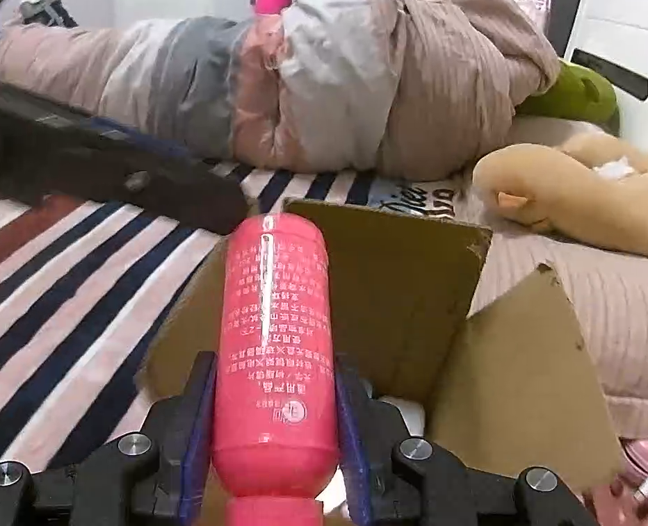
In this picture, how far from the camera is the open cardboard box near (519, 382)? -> Approximately 20.4 cm.
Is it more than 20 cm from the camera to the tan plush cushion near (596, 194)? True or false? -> True
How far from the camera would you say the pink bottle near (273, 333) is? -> It's about 10.6 cm away.
